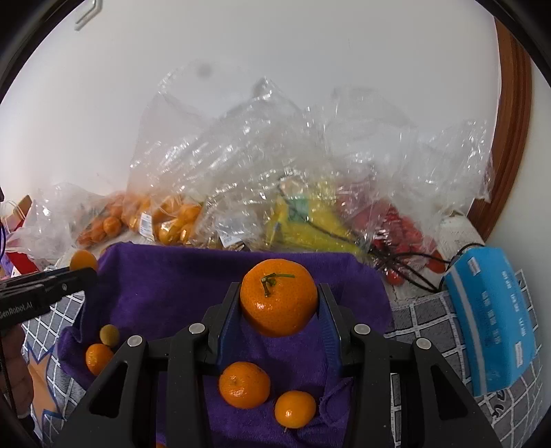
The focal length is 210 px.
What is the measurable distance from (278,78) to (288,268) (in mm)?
265

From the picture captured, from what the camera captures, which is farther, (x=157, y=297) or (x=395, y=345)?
(x=157, y=297)

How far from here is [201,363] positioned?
0.208 ft

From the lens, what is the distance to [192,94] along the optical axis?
0.250 metres

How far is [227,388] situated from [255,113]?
30.2cm

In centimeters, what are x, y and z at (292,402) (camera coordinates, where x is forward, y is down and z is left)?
(12.1, 12.4, -0.9)

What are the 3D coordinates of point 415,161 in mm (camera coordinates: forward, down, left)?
(257, -110, -203)

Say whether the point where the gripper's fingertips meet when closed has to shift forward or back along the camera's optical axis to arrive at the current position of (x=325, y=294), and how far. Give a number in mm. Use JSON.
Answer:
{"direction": "back", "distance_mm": 27}

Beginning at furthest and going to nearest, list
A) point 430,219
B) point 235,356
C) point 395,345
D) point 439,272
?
1. point 430,219
2. point 439,272
3. point 235,356
4. point 395,345

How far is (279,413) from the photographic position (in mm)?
118

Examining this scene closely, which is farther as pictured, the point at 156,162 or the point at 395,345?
the point at 156,162

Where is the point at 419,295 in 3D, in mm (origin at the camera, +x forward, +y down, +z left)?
(195, 68, -156)

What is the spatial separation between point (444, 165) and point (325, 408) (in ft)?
1.065

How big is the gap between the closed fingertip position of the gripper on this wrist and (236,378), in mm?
81

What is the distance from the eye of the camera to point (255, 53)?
209mm

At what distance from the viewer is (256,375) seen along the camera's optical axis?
5.34 inches

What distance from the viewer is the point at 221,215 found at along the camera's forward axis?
0.864 feet

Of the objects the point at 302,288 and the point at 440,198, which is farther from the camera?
the point at 440,198

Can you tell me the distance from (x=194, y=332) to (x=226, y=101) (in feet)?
0.987

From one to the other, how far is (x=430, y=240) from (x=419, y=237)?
2.2 cm

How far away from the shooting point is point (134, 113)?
26.1 centimetres

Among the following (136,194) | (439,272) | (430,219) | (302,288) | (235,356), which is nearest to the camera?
(302,288)

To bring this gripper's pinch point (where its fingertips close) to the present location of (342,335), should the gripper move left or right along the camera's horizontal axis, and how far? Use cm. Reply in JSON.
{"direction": "right", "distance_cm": 2.3}

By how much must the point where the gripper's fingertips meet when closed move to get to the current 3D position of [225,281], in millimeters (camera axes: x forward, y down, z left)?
(104, 17, 63)

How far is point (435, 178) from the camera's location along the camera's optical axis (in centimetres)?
22.8

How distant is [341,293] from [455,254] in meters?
0.206

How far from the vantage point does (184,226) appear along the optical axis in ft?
0.944
